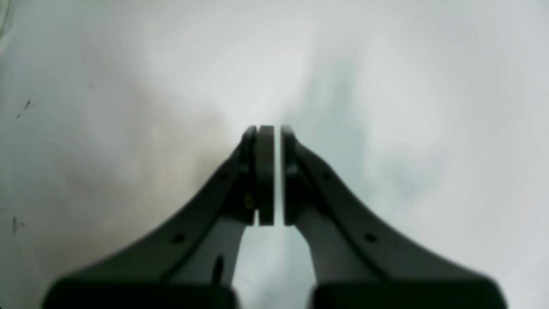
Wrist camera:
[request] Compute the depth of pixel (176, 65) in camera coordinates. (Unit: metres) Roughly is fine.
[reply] 0.24
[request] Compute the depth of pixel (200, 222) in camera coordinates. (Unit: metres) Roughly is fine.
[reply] 0.06
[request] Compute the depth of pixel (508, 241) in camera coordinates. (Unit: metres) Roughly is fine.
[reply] 0.17
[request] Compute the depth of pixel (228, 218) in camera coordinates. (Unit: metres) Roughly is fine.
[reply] 0.08
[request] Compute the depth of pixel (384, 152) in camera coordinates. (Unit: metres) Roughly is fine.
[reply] 0.20
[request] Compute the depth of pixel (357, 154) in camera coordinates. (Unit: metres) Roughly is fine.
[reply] 0.20
